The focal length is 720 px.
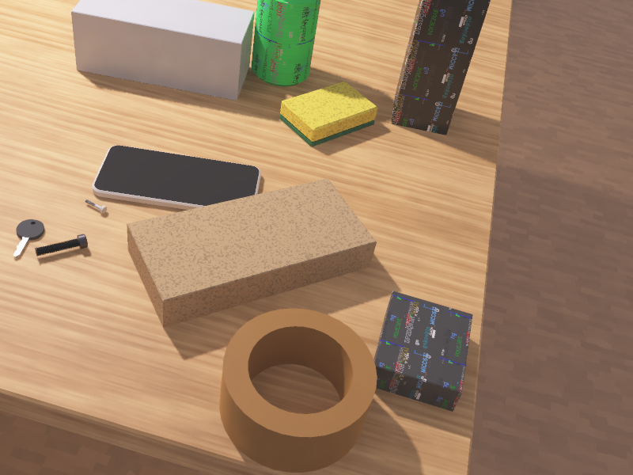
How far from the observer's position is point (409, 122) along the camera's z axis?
2.757 feet

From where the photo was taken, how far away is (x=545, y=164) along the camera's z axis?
232.7cm

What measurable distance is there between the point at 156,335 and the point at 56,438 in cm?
96.6

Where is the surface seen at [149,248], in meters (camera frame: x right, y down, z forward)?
(-0.138, 0.009, 0.601)

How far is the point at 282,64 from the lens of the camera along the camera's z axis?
842 mm

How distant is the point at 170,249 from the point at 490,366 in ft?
4.107

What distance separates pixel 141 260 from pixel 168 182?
0.411 feet

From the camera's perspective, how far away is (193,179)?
0.712 meters

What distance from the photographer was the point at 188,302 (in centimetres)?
57.9

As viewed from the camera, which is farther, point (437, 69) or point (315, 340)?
point (437, 69)

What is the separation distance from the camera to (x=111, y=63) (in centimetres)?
81.9

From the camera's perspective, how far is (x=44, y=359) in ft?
1.804

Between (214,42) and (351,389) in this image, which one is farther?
(214,42)

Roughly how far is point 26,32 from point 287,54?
1.057 ft

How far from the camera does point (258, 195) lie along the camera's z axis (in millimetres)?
668

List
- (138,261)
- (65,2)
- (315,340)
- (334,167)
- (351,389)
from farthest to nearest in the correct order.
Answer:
1. (65,2)
2. (334,167)
3. (138,261)
4. (315,340)
5. (351,389)

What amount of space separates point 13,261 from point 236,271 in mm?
192

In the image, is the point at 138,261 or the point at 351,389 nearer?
the point at 351,389

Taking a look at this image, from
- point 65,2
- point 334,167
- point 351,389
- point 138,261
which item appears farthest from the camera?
point 65,2

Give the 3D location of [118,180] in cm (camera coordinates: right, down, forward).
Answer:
(-19.0, -5.5, 69.5)

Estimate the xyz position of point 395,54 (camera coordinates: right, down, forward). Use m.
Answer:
(0.105, -0.245, 0.966)

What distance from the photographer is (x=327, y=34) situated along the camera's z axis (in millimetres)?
979

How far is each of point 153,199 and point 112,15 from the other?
239 mm
